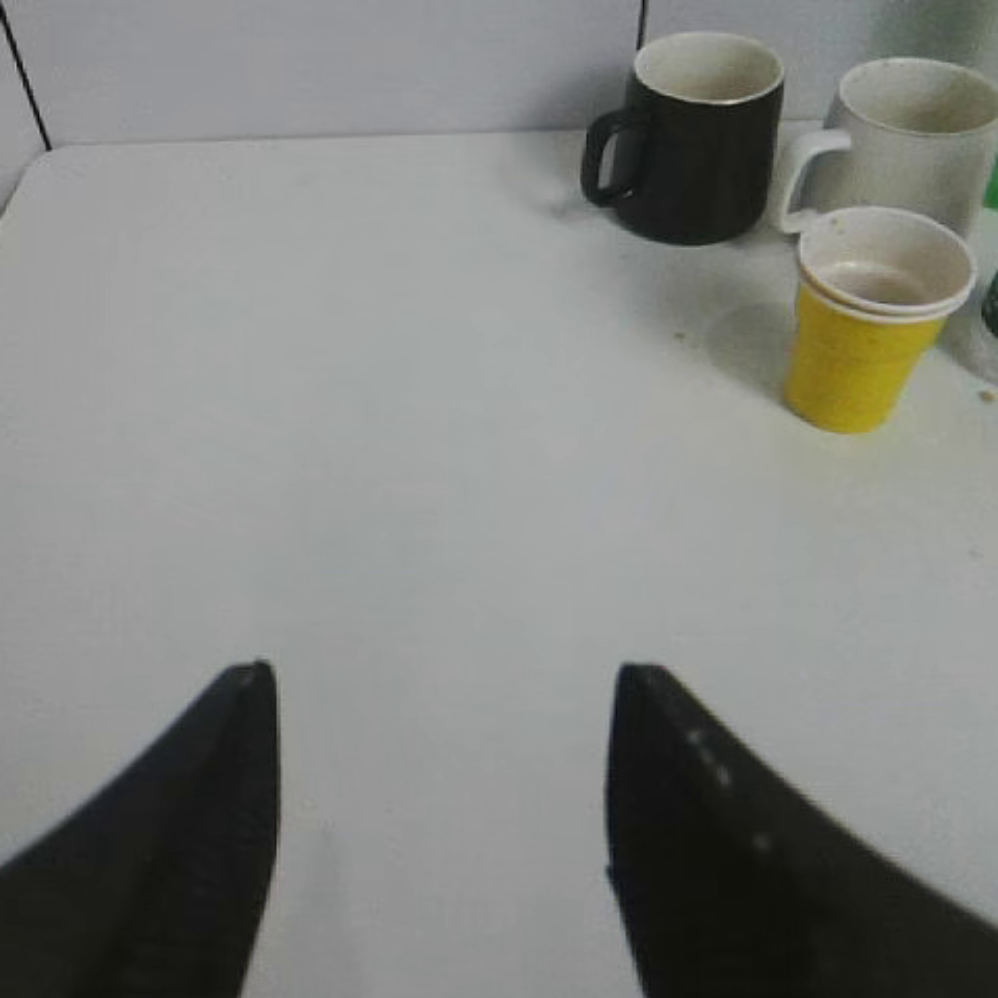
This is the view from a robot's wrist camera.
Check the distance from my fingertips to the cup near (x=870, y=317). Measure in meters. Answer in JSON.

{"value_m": 0.370}

